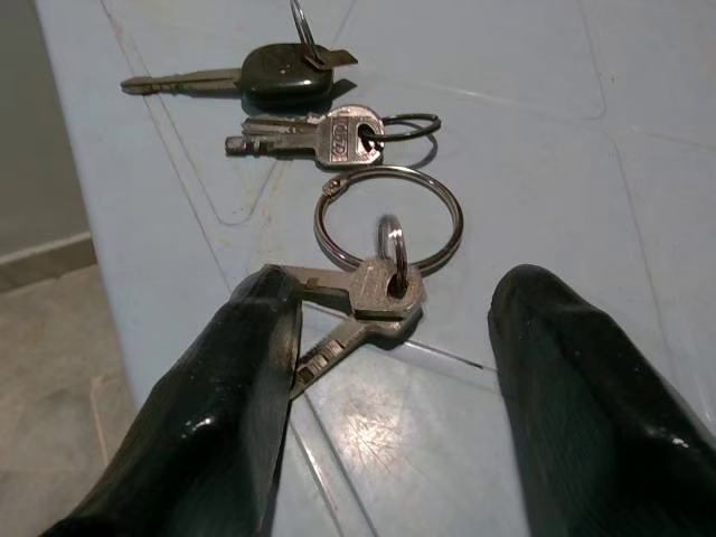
Operator: What distance is the point at (376, 271) from the camera at? Roughly is fine.
Robot: 11 cm
Operator: am i right that the point at (24, 197) is further from camera than the point at (509, 157)
Robot: yes
Operator: In this picture, how far from the camera is the black-headed key at (251, 77)? Roughly is fine.
Robot: 15 cm
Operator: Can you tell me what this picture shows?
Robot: Two dark gripper fingers reach over a pale, scratched surface where several keys and metal rings are laid out.
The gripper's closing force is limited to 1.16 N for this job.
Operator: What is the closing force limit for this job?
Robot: The closing force is limited to 1.16 N.
Operator: Where along the depth axis is the point at (278, 426), counting from the camera? Roughly is fine.
Robot: 9 cm
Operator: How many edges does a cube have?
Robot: A cube has 12 edges.
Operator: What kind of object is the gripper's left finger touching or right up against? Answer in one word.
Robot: Keys
